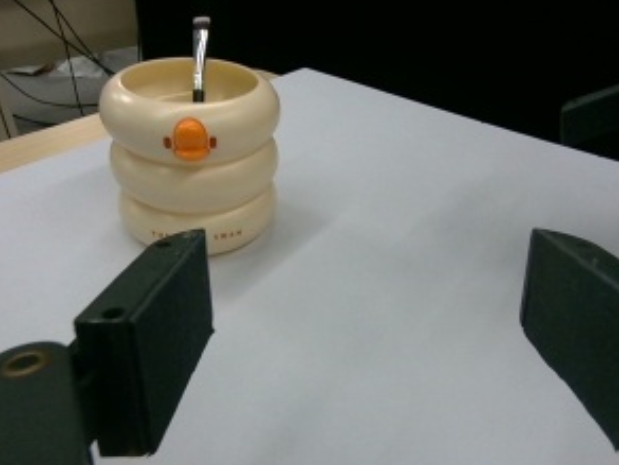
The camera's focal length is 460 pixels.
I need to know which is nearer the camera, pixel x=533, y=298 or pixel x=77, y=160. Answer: pixel x=533, y=298
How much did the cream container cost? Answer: Can't tell from the photo
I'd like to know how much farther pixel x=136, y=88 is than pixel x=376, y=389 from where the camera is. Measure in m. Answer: 0.061
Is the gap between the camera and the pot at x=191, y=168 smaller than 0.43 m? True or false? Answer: true
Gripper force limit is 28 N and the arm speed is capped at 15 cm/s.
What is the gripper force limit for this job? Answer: 28 N
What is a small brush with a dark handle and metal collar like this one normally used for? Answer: Applying makeup
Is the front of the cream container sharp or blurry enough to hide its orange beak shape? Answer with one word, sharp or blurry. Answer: Sharp
